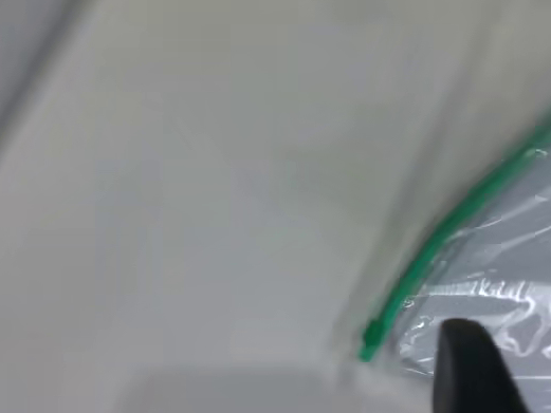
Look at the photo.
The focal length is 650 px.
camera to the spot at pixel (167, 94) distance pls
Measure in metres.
Close to 0.343 m.

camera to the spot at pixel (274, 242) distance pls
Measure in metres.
Close to 0.326 m.

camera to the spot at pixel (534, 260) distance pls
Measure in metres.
Close to 0.327 m.

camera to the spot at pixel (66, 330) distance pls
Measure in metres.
Close to 0.316 m.

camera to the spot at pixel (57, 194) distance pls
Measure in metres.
Close to 0.330 m.

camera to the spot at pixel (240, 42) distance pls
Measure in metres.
Close to 0.351 m.

